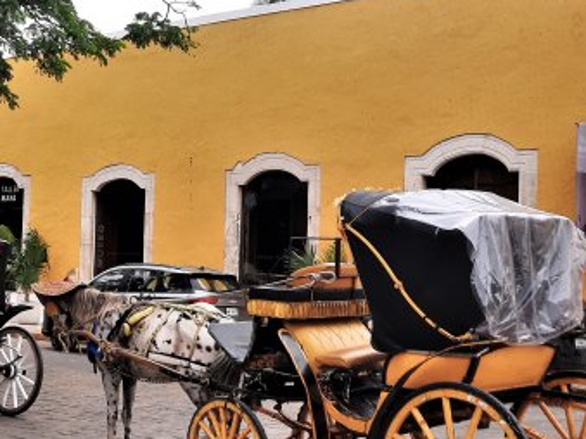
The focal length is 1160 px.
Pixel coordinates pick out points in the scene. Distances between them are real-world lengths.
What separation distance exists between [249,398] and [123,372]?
108 cm

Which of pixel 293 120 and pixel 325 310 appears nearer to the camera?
pixel 325 310

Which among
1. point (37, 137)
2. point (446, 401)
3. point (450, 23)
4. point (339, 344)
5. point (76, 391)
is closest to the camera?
point (446, 401)

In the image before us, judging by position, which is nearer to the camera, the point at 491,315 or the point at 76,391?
the point at 491,315

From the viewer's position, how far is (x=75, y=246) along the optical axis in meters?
21.0

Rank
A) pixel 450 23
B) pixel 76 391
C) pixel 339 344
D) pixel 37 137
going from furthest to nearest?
pixel 37 137
pixel 450 23
pixel 76 391
pixel 339 344

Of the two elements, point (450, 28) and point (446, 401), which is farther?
point (450, 28)

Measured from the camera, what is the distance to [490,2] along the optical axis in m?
15.7

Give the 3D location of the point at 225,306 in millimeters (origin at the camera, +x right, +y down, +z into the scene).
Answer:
(-862, 1105, 14760)

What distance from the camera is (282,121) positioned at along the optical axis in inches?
709

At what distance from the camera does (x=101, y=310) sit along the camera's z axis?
8369 millimetres

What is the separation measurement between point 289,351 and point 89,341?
2.04 metres

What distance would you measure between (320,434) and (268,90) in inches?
469

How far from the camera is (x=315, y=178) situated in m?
17.5

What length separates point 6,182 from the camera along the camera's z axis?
22602 millimetres

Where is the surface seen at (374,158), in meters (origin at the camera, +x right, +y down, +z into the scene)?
(1.16, -0.89, 16.81)

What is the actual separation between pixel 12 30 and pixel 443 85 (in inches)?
279

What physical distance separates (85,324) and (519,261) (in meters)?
3.69

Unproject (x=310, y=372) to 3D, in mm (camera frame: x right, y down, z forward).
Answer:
(92, 851, 6543)

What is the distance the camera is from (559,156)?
15.0 meters

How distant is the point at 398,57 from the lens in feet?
54.4

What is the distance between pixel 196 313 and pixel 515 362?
2.32 m

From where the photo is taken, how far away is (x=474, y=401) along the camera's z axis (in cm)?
538
